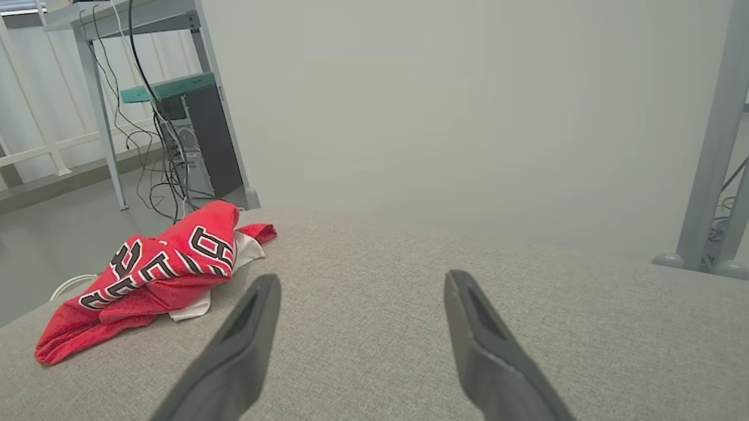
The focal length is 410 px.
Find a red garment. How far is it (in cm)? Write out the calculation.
Location: (168, 267)
Edges: (47, 325), (233, 236)
Span in the image = √((233 − 47)² + (325 − 236)²) = 206 px
Actual span ≈ 17.4 cm
Distance from the camera = focal length × actual span ÷ span in the image = 410 × 17.4 ÷ 206 = 34.6 cm
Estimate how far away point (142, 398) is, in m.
0.276
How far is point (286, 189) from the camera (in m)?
0.984
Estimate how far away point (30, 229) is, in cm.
167.0
